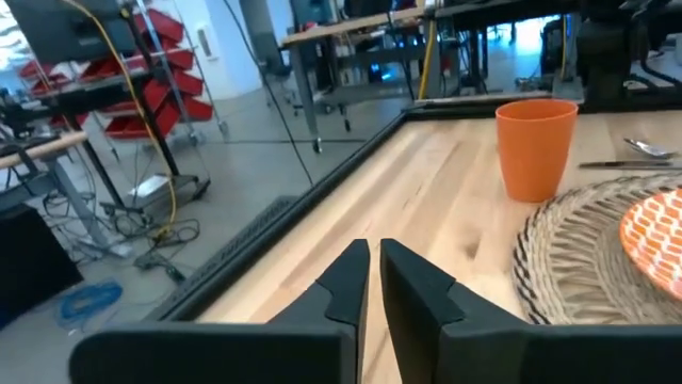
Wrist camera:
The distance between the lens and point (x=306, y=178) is 276.6 centimeters.
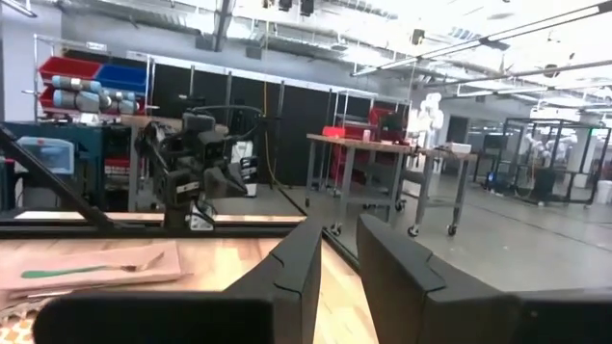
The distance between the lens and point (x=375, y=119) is 509.6 centimeters.
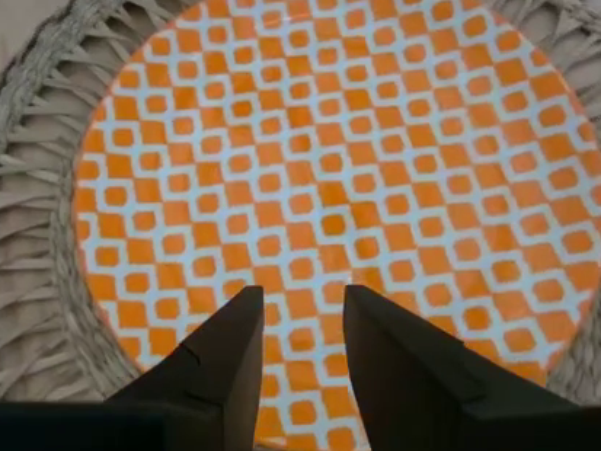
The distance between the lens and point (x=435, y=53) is 22.1 centimeters.
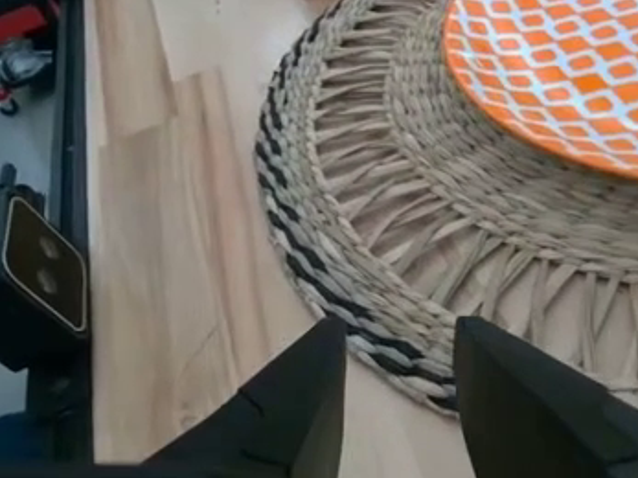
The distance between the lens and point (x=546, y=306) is 18.5 centimeters.
